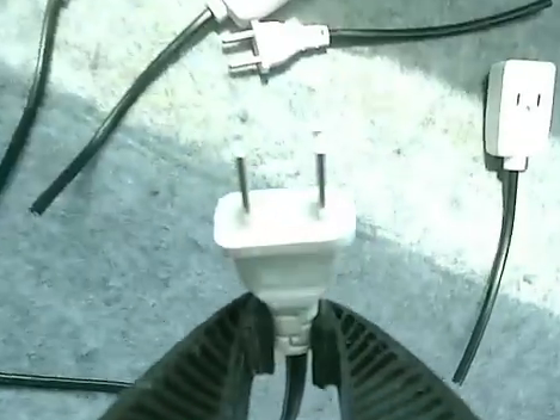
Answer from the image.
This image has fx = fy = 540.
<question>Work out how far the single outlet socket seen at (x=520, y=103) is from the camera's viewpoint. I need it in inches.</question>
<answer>11.0</answer>
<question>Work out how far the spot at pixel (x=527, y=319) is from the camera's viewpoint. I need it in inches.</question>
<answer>12.0</answer>
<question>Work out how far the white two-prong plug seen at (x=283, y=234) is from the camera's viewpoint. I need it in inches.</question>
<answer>4.0</answer>
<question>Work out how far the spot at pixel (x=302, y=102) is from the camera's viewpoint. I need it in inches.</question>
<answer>11.1</answer>
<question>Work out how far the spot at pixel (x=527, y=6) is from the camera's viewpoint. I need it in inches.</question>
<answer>11.7</answer>
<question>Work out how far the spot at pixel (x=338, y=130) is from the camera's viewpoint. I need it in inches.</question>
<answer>11.2</answer>
